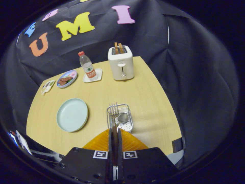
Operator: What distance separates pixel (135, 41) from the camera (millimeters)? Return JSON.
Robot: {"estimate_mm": 617}
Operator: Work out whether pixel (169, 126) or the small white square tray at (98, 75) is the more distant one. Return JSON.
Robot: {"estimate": "small white square tray at (98, 75)"}
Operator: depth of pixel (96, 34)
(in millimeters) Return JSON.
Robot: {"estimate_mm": 525}
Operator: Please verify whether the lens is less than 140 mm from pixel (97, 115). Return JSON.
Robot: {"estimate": false}
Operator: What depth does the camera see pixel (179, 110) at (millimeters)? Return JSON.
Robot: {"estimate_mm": 768}
